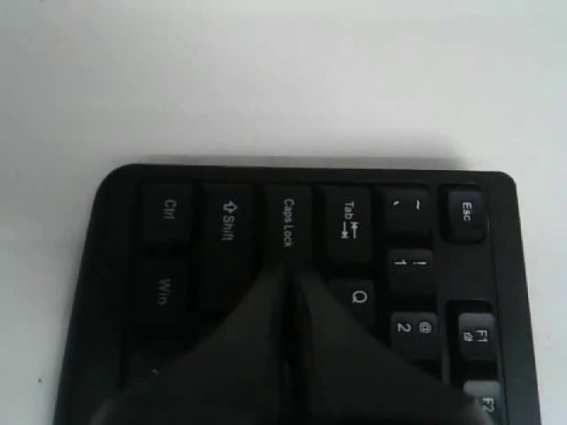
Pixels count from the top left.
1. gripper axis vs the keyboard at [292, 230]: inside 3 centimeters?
yes
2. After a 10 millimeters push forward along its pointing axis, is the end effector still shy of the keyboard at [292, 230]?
yes
